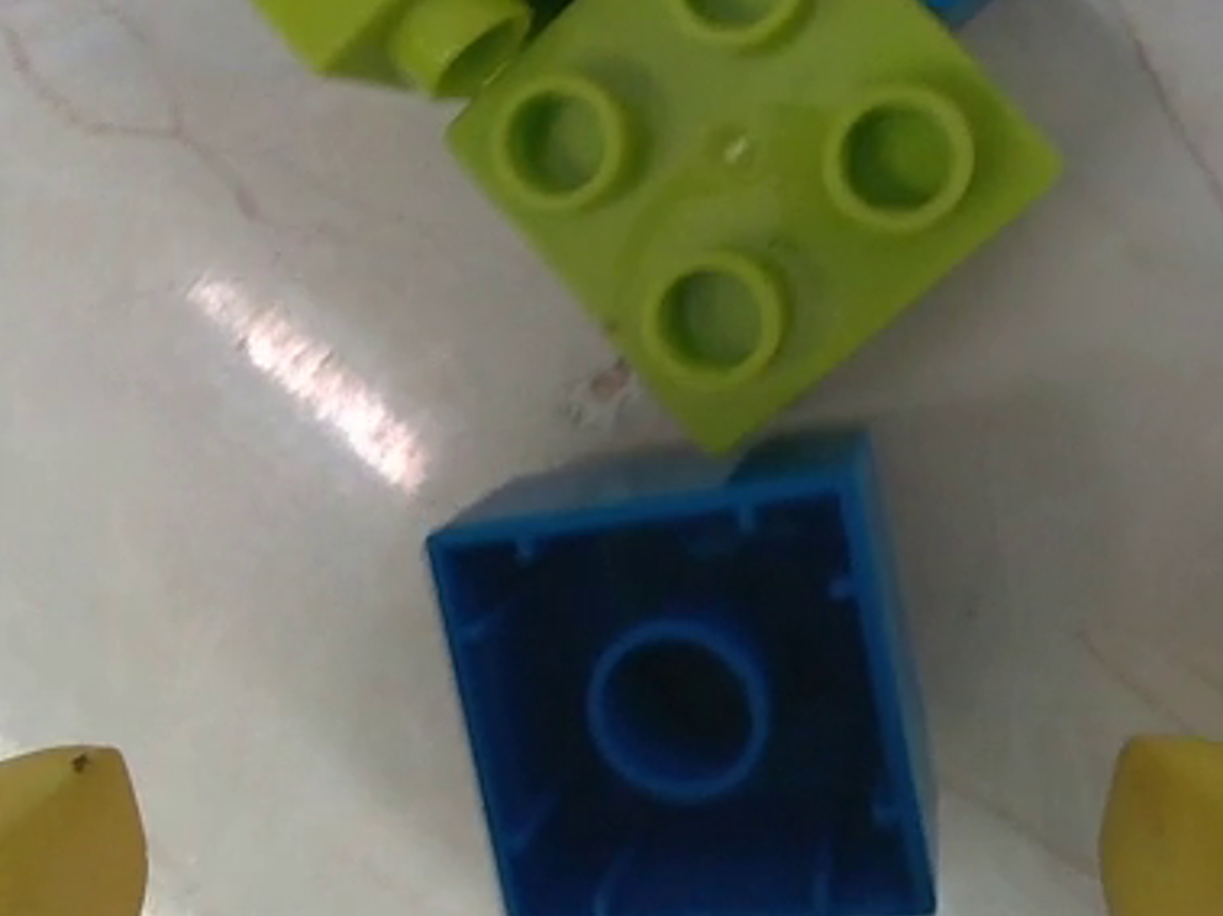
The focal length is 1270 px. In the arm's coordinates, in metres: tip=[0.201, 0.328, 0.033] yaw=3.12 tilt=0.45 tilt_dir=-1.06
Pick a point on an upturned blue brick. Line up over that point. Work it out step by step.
Upturned blue brick: pixel (685, 685)
Where the gripper would land: (626, 796)
Offset right in the picture: about 0.004 m
Offset up in the picture: about 0.006 m
Picture right, in the arm's axes = (cos(yaw), sin(yaw)) = (cos(3.12), sin(3.12)) = (-1.000, 0.022)
Picture up, in the arm's axes = (-sin(yaw), cos(yaw)) = (-0.022, -1.000)
Move = offset right * picture right + offset up * picture up = 0.004 * (-1.000, 0.022) + 0.006 * (-0.022, -1.000) = (-0.004, -0.006) m
New position = tip + move = (0.201, 0.328) + (-0.004, -0.006) = (0.197, 0.322) m
Length of the move = sqrt((-0.004)^2 + (-0.006)^2) = 0.007 m
Already lined up (within 0.02 m)? 0.007 < 0.02, so yes
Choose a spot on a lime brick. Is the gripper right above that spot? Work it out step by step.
Lime brick: pixel (756, 137)
Where the gripper would land: (626, 796)
Offset right in the picture: about 0.011 m
Offset up in the picture: about 0.048 m
Picture right, in the arm's axes = (cos(yaw), sin(yaw)) = (cos(3.12), sin(3.12)) = (-1.000, 0.022)
Picture up, in the arm's axes = (-sin(yaw), cos(yaw)) = (-0.022, -1.000)
Move = offset right * picture right + offset up * picture up = 0.011 * (-1.000, 0.022) + 0.048 * (-0.022, -1.000) = (-0.012, -0.048) m
New position = tip + move = (0.201, 0.328) + (-0.012, -0.048) = (0.189, 0.280) m
Length of the move = sqrt((-0.012)^2 + (-0.048)^2) = 0.049 m
Lined up (within 0.02 m)? 0.049 >= 0.02, so no
